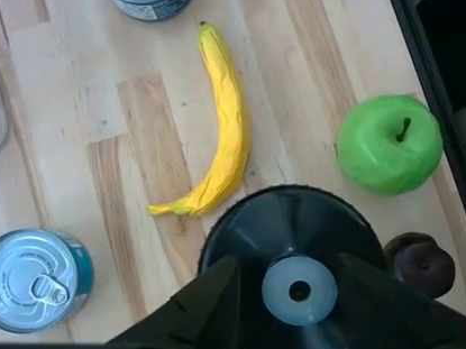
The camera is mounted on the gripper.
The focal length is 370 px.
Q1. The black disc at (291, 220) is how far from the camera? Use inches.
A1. Depth: 4.4 inches.

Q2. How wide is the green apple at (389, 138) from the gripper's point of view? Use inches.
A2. Something like 2.9 inches.

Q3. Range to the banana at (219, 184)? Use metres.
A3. Estimated at 0.298 metres.

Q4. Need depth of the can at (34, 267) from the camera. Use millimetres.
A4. Roughly 296 millimetres.

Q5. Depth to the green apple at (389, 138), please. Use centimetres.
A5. Roughly 26.5 centimetres from the viewpoint.

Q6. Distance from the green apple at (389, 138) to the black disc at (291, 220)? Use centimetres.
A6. I'd say 18.5 centimetres.

